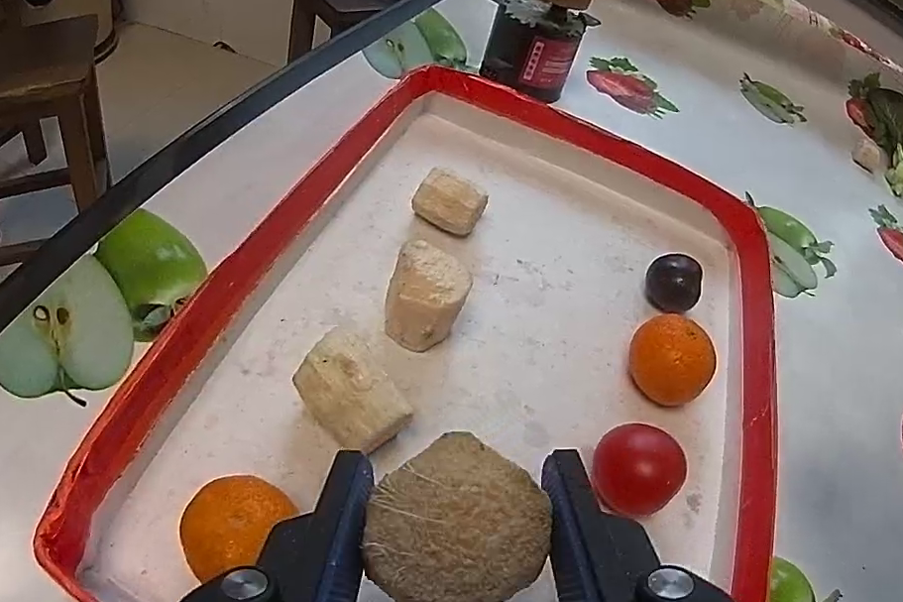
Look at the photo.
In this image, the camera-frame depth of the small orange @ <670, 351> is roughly 22.5 cm.
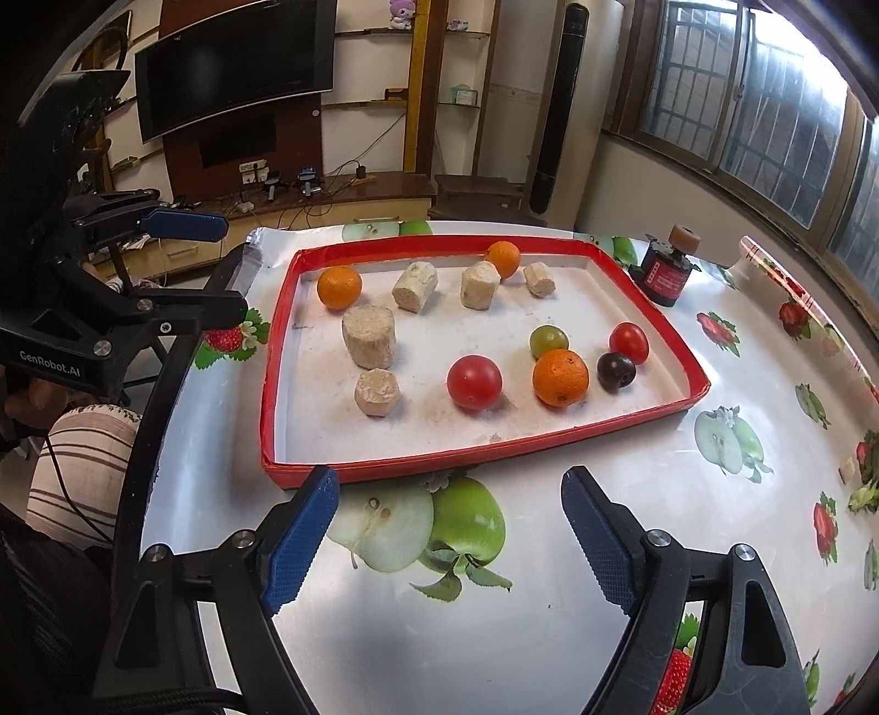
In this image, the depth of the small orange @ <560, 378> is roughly 19.3 cm.
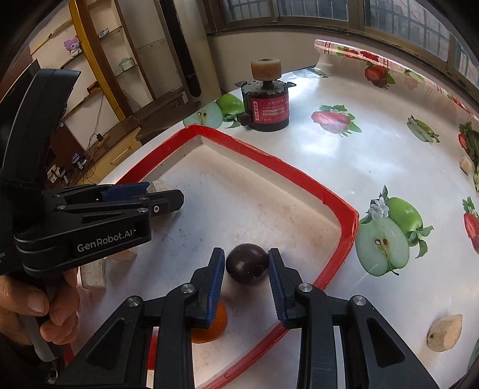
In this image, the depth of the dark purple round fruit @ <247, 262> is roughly 11.0 cm.
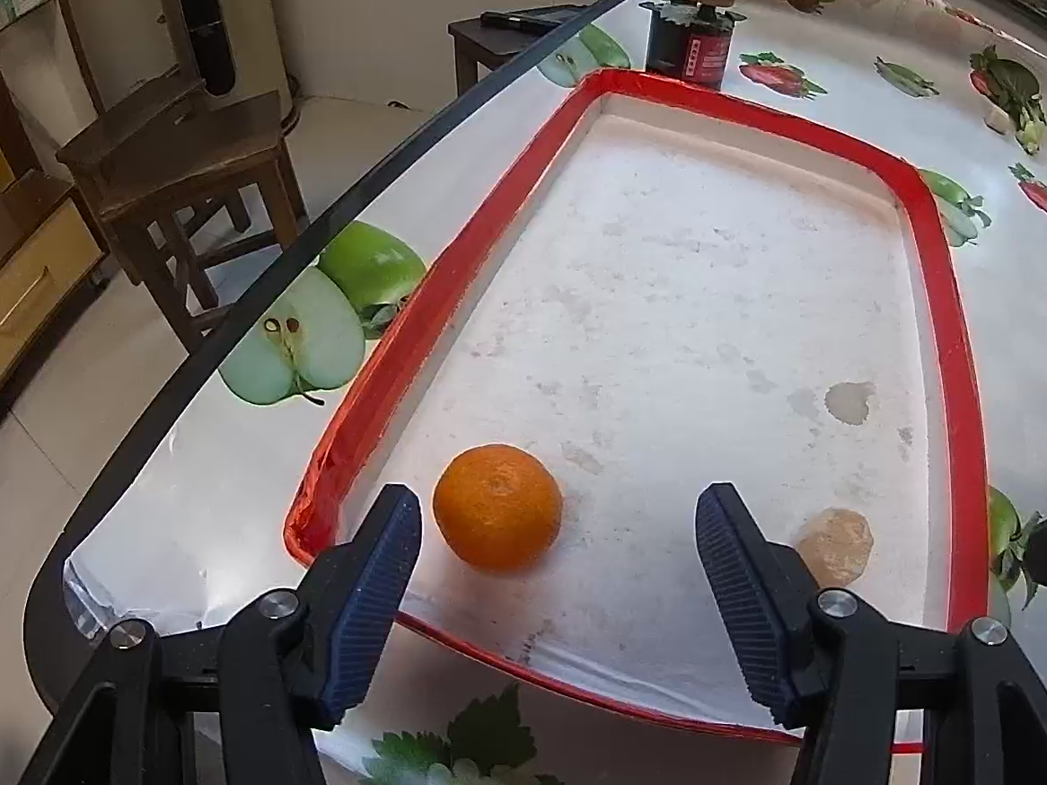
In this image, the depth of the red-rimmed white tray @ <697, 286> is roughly 22.9 cm.
